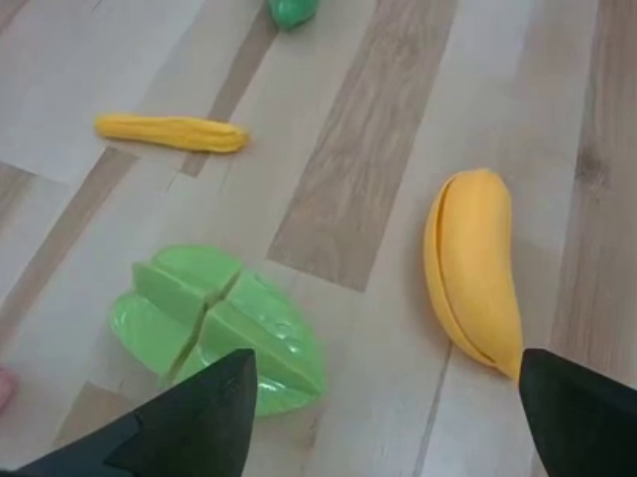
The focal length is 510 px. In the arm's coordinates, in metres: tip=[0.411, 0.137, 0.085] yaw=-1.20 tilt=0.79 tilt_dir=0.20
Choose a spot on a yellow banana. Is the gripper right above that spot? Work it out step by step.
Yellow banana: pixel (470, 222)
Where the gripper would land: (328, 430)
Gap right in the image: about 0.053 m
Gap up in the image: about 0.082 m
Image right, in the arm's axes = (cos(yaw), sin(yaw)) = (cos(-1.20), sin(-1.20)) = (0.362, -0.932)
Image up, in the arm's axes = (-sin(yaw), cos(yaw)) = (0.932, 0.362)
Move = gap right * image right + gap up * image up = 0.053 * (0.362, -0.932) + 0.082 * (0.932, 0.362) = (0.096, -0.020) m
New position = tip + move = (0.411, 0.137) + (0.096, -0.020) = (0.507, 0.117) m
Distance to move = sqrt(0.096^2 + (-0.020)^2) = 0.098 m
Lined up (within 0.02 m)? 0.098 >= 0.02, so no
